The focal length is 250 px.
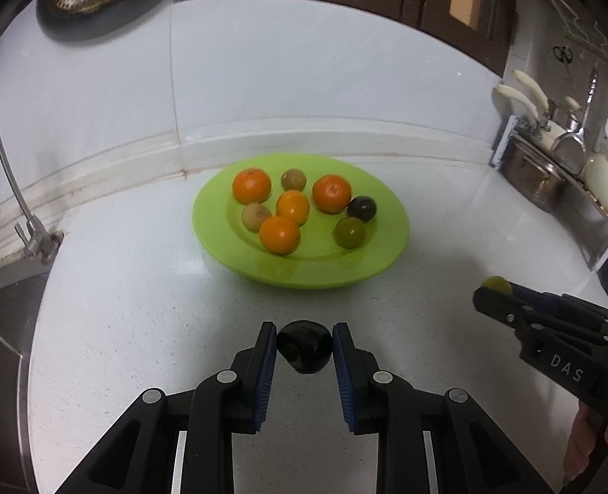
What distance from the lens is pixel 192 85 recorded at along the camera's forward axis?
251mm

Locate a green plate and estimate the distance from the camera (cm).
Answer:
[386, 250], 21.6 cm

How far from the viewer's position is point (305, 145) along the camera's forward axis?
0.358 metres

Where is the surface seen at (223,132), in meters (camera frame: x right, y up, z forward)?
(-0.110, 0.159, 0.313)

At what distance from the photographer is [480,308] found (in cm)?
14.4

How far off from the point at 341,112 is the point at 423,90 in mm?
169

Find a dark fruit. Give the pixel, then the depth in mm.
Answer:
(305, 351), 106 mm

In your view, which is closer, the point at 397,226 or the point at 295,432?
the point at 295,432

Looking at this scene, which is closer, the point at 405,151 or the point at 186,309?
the point at 186,309

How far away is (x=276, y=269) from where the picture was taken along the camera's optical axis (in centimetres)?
19.1

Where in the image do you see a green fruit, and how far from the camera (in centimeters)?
(349, 232), 21.6 centimeters

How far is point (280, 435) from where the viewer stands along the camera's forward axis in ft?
0.391

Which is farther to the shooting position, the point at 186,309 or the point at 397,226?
the point at 397,226

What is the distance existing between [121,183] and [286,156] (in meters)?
0.239

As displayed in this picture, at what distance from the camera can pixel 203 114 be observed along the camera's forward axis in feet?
0.934

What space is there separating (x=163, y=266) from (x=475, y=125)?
65.3cm

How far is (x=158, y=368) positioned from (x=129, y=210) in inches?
8.26

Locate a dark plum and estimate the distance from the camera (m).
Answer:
[362, 208], 0.242 m

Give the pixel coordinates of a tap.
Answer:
(2, 159)

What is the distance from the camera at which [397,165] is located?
395mm

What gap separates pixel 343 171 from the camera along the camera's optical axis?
12.25 inches

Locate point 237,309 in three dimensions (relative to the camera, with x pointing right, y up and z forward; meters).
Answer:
(-0.050, -0.046, 0.180)
